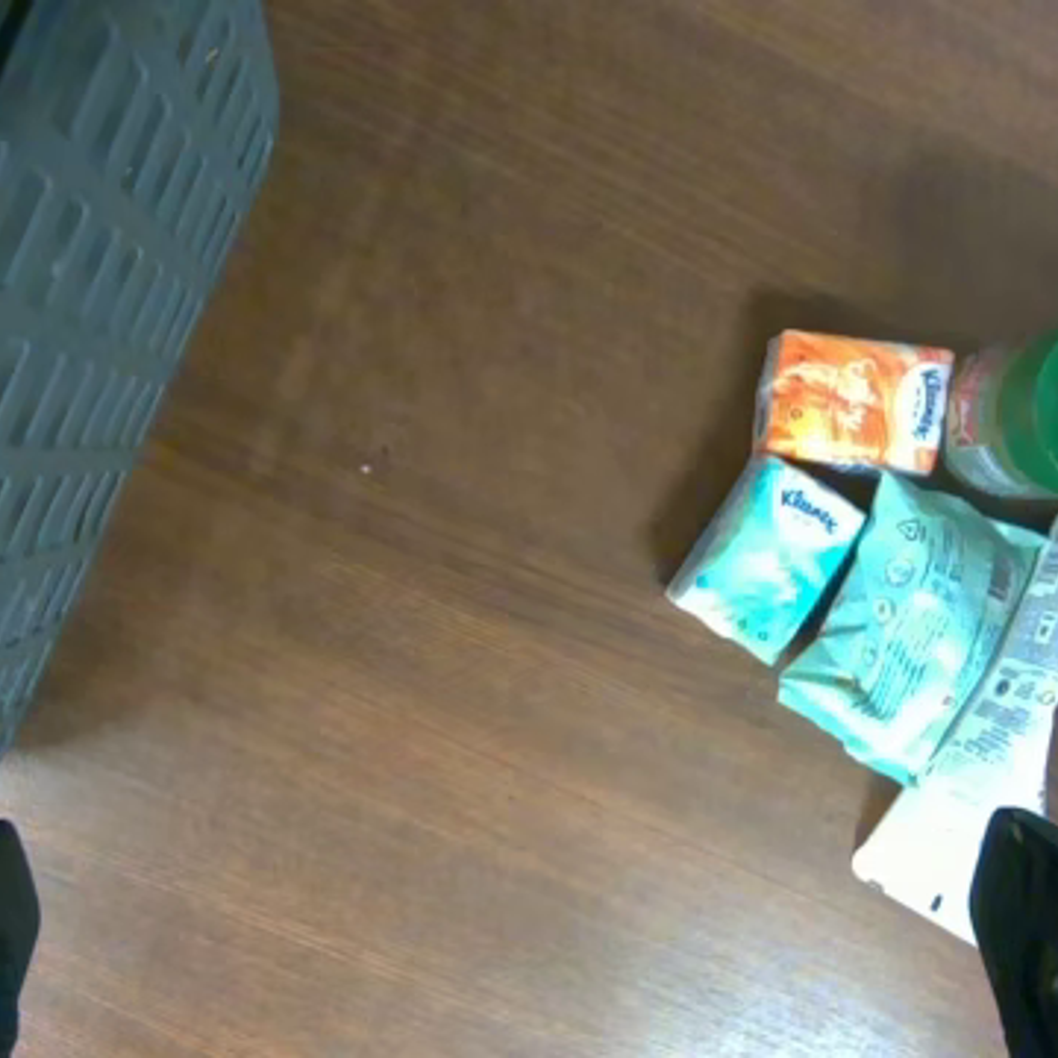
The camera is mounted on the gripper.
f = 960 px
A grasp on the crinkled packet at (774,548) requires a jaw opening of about 5cm.
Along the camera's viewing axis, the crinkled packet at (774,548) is 39cm out.
